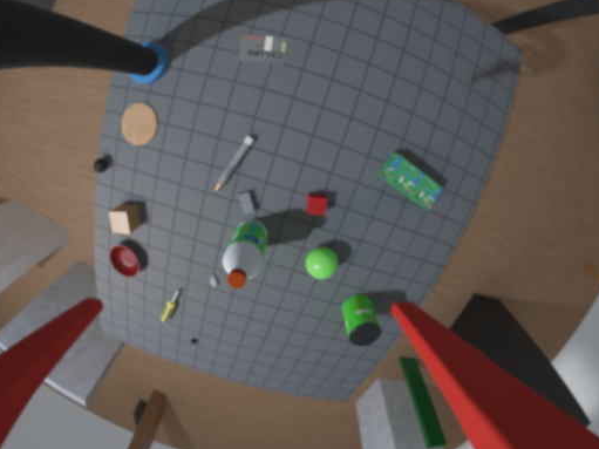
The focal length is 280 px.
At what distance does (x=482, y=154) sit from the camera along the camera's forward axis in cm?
52.3

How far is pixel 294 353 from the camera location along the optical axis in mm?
724

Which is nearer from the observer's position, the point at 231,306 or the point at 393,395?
the point at 231,306

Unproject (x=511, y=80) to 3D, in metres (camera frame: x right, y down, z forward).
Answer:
(0.512, -0.330, 0.455)

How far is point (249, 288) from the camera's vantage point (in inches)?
25.05

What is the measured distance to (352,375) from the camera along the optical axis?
2.533 feet

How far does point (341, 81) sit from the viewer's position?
1.542ft

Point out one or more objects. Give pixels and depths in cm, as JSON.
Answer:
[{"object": "block", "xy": [317, 204], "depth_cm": 52.9}, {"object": "box", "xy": [409, 181], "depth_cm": 50.6}, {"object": "bottle", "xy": [245, 252], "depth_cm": 44.8}, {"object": "card", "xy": [261, 49], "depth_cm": 44.2}, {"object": "marker", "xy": [233, 162], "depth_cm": 50.9}, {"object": "ball", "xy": [321, 263], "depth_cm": 54.1}]

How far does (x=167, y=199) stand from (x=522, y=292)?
2764mm

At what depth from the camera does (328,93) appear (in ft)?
1.57

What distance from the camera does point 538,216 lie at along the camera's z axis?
1.62 meters

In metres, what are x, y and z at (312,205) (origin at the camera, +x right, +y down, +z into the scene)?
(0.025, -0.036, 0.530)

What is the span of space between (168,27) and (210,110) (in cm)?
21.1

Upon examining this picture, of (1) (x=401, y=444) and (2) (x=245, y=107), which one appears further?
(1) (x=401, y=444)

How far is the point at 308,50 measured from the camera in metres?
0.45

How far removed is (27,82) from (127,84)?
193.9cm

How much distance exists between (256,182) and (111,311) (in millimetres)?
611

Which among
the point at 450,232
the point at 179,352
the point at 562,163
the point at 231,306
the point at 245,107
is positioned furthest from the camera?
the point at 562,163
